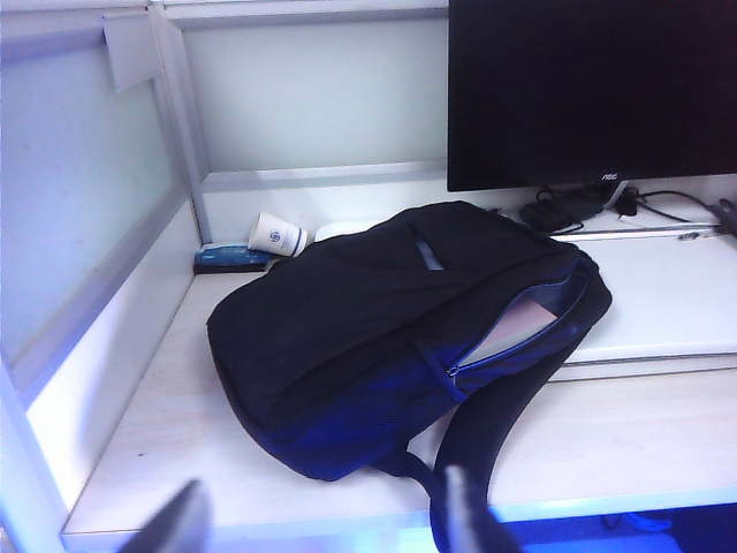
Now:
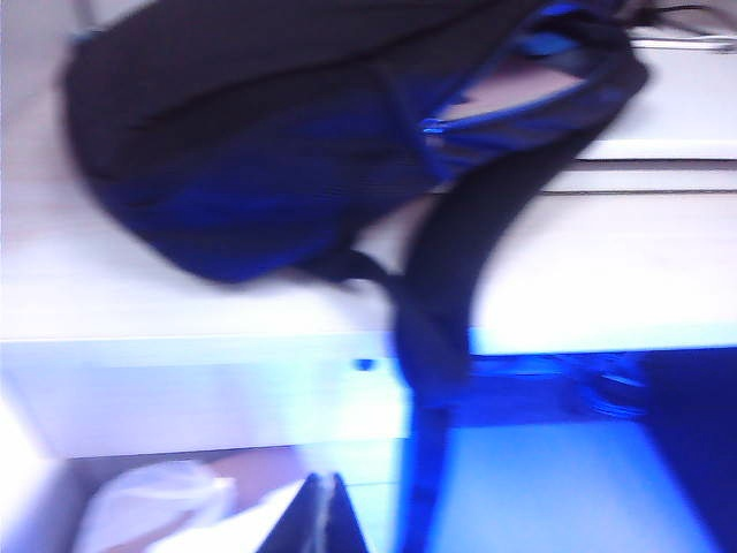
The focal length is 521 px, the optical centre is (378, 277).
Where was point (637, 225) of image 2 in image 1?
[610, 411]
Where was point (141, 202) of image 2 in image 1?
[278, 439]
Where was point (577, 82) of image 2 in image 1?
[551, 320]
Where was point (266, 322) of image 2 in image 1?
[352, 507]
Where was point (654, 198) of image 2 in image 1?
[625, 384]
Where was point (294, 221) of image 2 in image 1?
[367, 440]
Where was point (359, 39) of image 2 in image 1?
[402, 313]
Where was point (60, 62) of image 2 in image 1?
[186, 278]
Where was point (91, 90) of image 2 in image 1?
[240, 354]
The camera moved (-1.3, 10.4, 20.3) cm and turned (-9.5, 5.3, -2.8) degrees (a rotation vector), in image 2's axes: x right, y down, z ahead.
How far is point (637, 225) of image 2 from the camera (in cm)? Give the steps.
Match in image 1: (610, 411)
Lens distortion: small
Corrected for the turn = (610, 411) rotated by (9.5, -5.3, 2.8) degrees = (544, 328)
Parallax in y = 328 − 225 = 103 px
Pixels from centre = 328 − 277 = 51 px
Depth = (focal length × move down − pixels from centre × move ahead) / parallax = (521 × 10.4 − 51 × 20.3) / 103 = (5418.4 − 1035.3) / 103 = 4383.1 / 103 = 42.6 cm
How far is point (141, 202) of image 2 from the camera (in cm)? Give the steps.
Match in image 1: (278, 439)
Lens distortion: small
Corrected for the turn = (278, 439) rotated by (9.5, -5.3, 2.8) degrees = (226, 345)
Parallax in y = 345 − 202 = 143 px
Pixels from centre = 345 − 277 = 68 px
Depth = (focal length × move down − pixels from centre × move ahead) / parallax = (521 × 10.4 − 68 × 20.3) / 143 = (5418.4 − 1380.4) / 143 = 4038 / 143 = 28.2 cm
